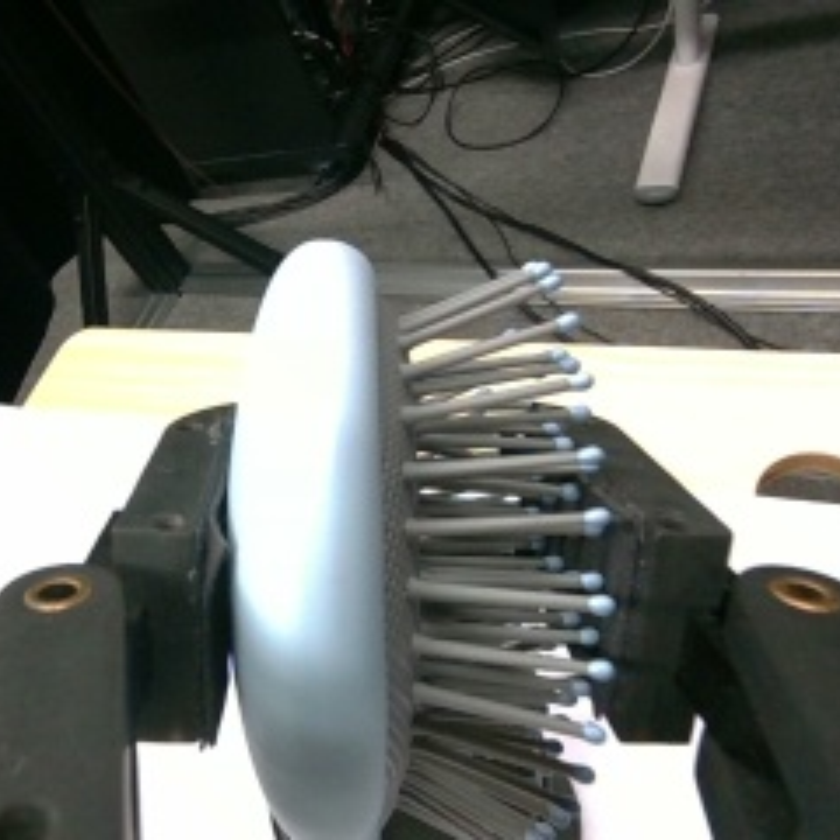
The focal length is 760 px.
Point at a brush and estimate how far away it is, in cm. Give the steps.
Location: (425, 607)
Endpoints: (232, 540), (589, 540)
Size in the image = 589 - 232 = 357 px
Actual size ≈ 4.0 cm
Distance = focal length × actual size / size in the image = 760 × 4.0 / 357 = 8.5 cm
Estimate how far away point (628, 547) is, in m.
0.076
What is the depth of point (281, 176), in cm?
170.2
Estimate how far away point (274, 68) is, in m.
1.451
